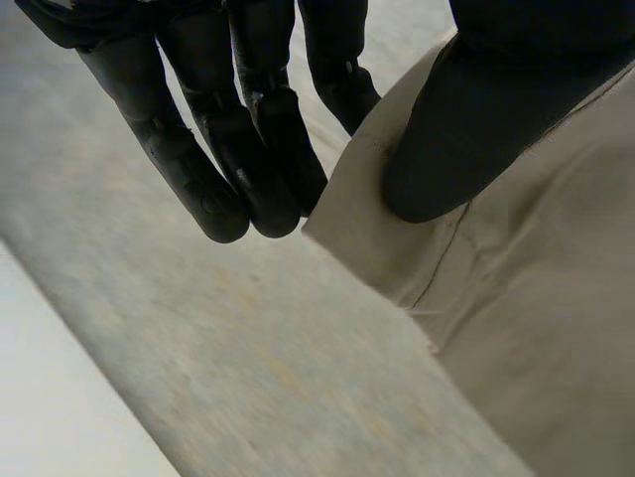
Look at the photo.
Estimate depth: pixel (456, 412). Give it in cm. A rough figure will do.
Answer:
58
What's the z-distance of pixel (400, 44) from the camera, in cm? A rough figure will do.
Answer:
69
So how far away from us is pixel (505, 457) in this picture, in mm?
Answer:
554
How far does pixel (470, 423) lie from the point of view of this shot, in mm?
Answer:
573
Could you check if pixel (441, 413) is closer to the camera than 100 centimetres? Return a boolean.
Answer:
True
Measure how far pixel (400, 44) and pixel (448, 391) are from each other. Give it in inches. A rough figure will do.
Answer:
23
